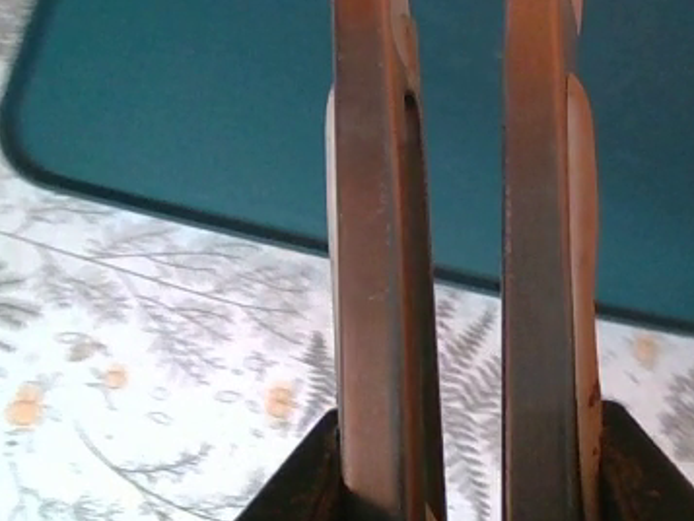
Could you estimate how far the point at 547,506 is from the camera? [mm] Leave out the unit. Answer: 71
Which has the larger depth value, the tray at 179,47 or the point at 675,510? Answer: tray at 179,47
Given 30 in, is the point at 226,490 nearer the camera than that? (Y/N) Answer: Y
